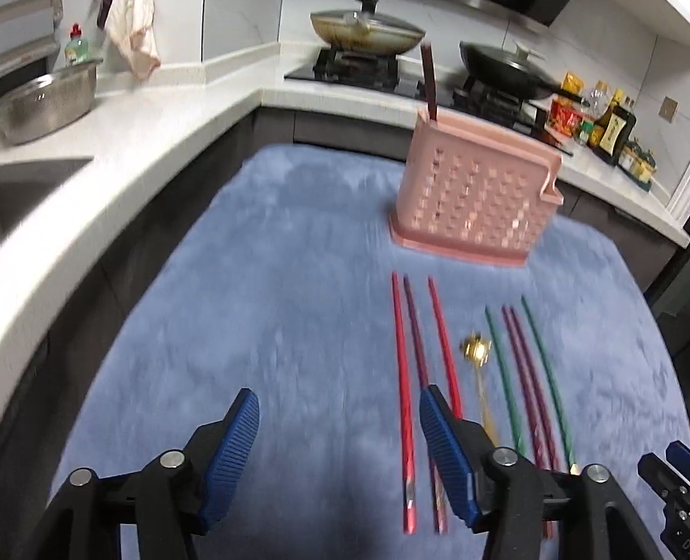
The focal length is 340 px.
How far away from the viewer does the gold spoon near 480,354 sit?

approx. 27.2 cm

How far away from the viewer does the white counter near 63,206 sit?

approx. 25.6 cm

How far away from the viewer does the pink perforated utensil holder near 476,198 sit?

approx. 32.2 cm

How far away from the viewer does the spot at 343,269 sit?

approx. 33.7 cm

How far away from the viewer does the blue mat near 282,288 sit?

approx. 30.7 cm

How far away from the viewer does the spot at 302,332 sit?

approx. 27.6 cm

